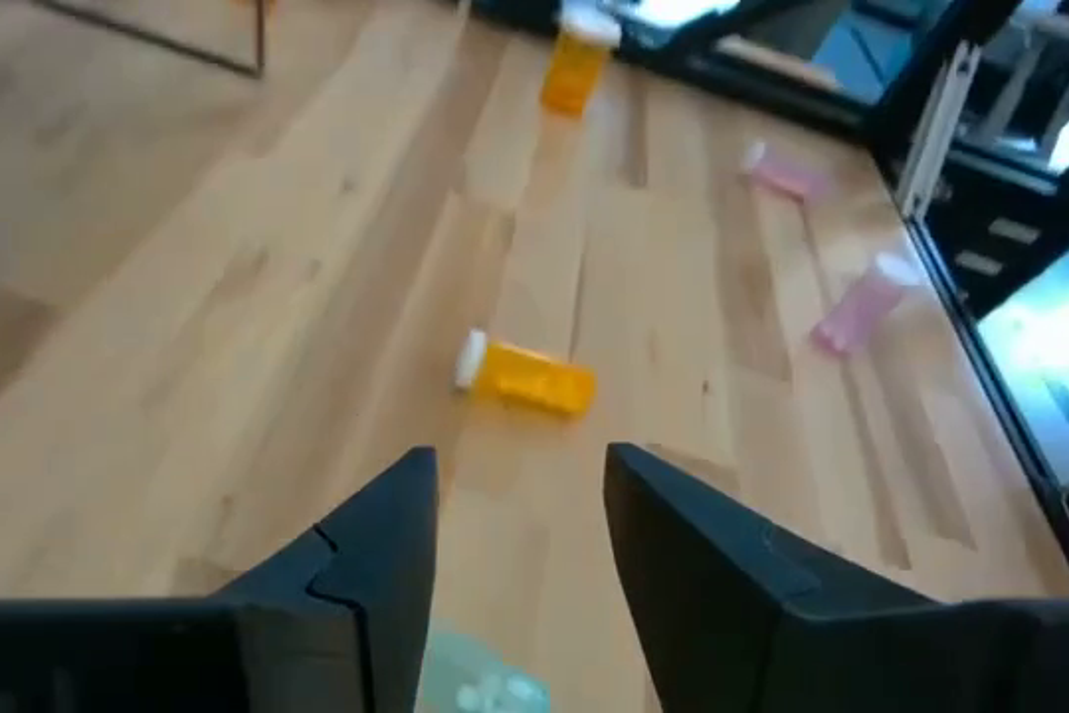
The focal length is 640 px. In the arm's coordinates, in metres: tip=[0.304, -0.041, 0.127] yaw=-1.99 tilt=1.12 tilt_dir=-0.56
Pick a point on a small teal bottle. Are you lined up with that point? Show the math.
Small teal bottle: pixel (470, 684)
Where the gripper would land if lowered vertically: (377, 699)
Gap right in the image ~ 0.029 m
Gap up in the image ~ 0.004 m
Image right, in the arm's axes = (cos(yaw), sin(yaw)) = (cos(-1.99), sin(-1.99)) = (-0.407, -0.913)
Image up, in the arm's axes = (-sin(yaw), cos(yaw)) = (0.913, -0.407)
Move = gap right * image right + gap up * image up = 0.029 * (-0.407, -0.913) + 0.004 * (0.913, -0.407) = (-0.008, -0.028) m
Target = tip + move = (0.304, -0.041) + (-0.008, -0.028) = (0.296, -0.069) m
Distance to move = sqrt((-0.008)**2 + (-0.028)**2) = 0.029 m
Lined up (within 0.02 m)? 0.029 >= 0.02, so no
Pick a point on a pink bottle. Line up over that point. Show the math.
Pink bottle: pixel (875, 294)
Where the gripper would land if lowered vertically: (377, 699)
Gap right in the image ~ 0.254 m
Gap up in the image ~ 0.211 m
Image right, in the arm's axes = (cos(yaw), sin(yaw)) = (cos(-1.99), sin(-1.99)) = (-0.407, -0.913)
Image up, in the arm's axes = (-sin(yaw), cos(yaw)) = (0.913, -0.407)
Move = gap right * image right + gap up * image up = 0.254 * (-0.407, -0.913) + 0.211 * (0.913, -0.407) = (0.089, -0.318) m
Target = tip + move = (0.304, -0.041) + (0.089, -0.318) = (0.393, -0.359) m
Distance to move = sqrt(0.089**2 + (-0.318)**2) = 0.330 m
Lined up already (within 0.02 m)? 0.330 >= 0.02, so no
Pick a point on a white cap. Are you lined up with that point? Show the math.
White cap: pixel (476, 345)
Where the gripper would land if lowered vertically: (377, 699)
Gap right in the image ~ 0.028 m
Gap up in the image ~ 0.143 m
Image right, in the arm's axes = (cos(yaw), sin(yaw)) = (cos(-1.99), sin(-1.99)) = (-0.407, -0.913)
Image up, in the arm's axes = (-sin(yaw), cos(yaw)) = (0.913, -0.407)
Move = gap right * image right + gap up * image up = 0.028 * (-0.407, -0.913) + 0.143 * (0.913, -0.407) = (0.119, -0.084) m
Target = tip + move = (0.304, -0.041) + (0.119, -0.084) = (0.423, -0.125) m
Distance to move = sqrt(0.119**2 + (-0.084)**2) = 0.146 m
Lined up (within 0.02 m)? 0.146 >= 0.02, so no
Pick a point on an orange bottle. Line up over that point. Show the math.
Orange bottle: pixel (509, 373)
Where the gripper would land if lowered vertically: (377, 699)
Gap right in the image ~ 0.044 m
Gap up in the image ~ 0.134 m
Image right, in the arm's axes = (cos(yaw), sin(yaw)) = (cos(-1.99), sin(-1.99)) = (-0.407, -0.913)
Image up, in the arm's axes = (-sin(yaw), cos(yaw)) = (0.913, -0.407)
Move = gap right * image right + gap up * image up = 0.044 * (-0.407, -0.913) + 0.134 * (0.913, -0.407) = (0.104, -0.095) m
Target = tip + move = (0.304, -0.041) + (0.104, -0.095) = (0.408, -0.136) m
Distance to move = sqrt(0.104**2 + (-0.095)**2) = 0.141 m
Lined up already (within 0.02 m)? 0.141 >= 0.02, so no
